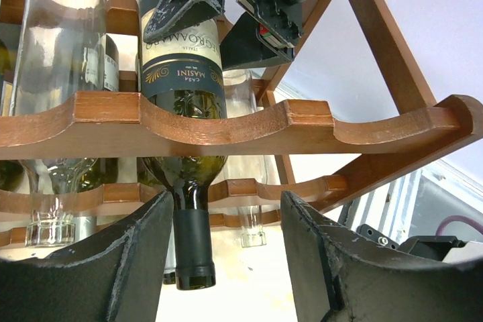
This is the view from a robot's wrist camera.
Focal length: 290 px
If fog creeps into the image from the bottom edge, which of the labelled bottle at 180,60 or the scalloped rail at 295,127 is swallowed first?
the scalloped rail
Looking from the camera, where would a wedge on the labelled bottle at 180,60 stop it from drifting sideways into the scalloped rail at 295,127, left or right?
right
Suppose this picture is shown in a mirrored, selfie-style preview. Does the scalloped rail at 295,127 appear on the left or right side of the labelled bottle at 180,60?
left
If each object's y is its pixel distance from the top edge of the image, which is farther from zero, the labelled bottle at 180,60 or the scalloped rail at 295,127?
the scalloped rail
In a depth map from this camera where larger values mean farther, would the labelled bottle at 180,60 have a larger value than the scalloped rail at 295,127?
yes
